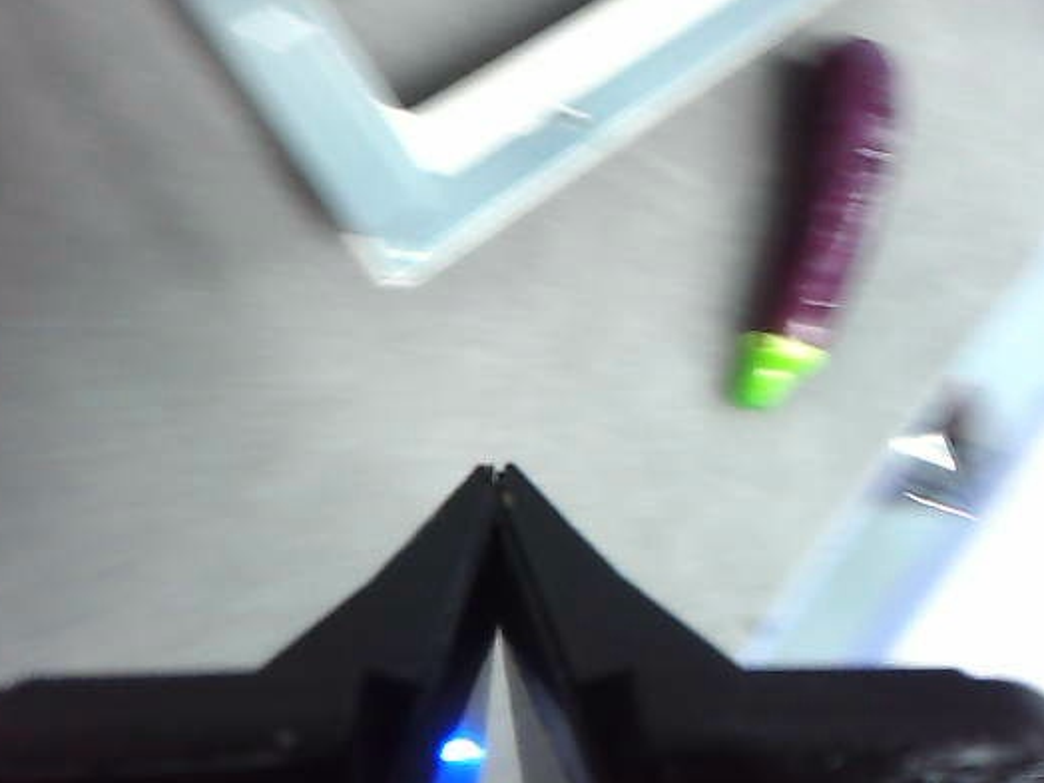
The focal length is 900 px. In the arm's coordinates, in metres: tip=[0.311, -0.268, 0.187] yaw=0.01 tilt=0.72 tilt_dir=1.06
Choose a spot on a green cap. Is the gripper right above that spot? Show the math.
Green cap: at (774, 371)
Going straight down, the gripper lands at: (278, 537)
Gap right in the image: about 0.181 m
Gap up in the image: about 0.060 m
Image right, in the arm's axes = (cos(yaw), sin(yaw)) = (cos(0.01), sin(0.01)) = (1.000, 0.010)
Image up, in the arm's axes = (-sin(yaw), cos(yaw)) = (-0.010, 1.000)
Move = gap right * image right + gap up * image up = 0.181 * (1.000, 0.010) + 0.060 * (-0.010, 1.000) = (0.180, 0.062) m
New position = tip + move = (0.311, -0.268) + (0.180, 0.062) = (0.491, -0.206) m
Length of the move = sqrt(0.180^2 + 0.062^2) = 0.190 m
Lined up (within 0.02 m)? 0.190 >= 0.02, so no
